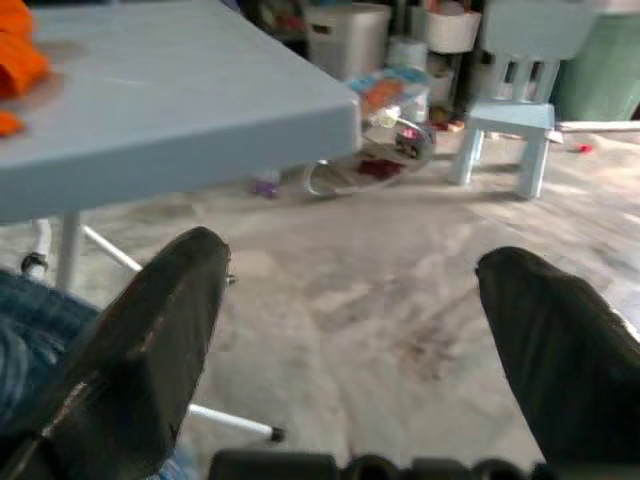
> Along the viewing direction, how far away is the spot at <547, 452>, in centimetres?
The z-distance from the camera to the spot at <547, 452> is 8 centimetres.
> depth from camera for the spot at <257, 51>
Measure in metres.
The z-distance from the camera to the spot at <257, 51> is 0.44 metres.
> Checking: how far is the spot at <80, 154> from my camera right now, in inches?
The spot at <80, 154> has a depth from the camera of 10 inches.
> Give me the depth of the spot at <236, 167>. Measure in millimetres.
Along the camera's viewing axis, the spot at <236, 167> is 301 millimetres out.
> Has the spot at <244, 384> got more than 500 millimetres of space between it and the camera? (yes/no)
yes
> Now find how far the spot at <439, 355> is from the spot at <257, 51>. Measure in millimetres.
distance from the spot at <257, 51> to the spot at <439, 355> is roughly 808 millimetres
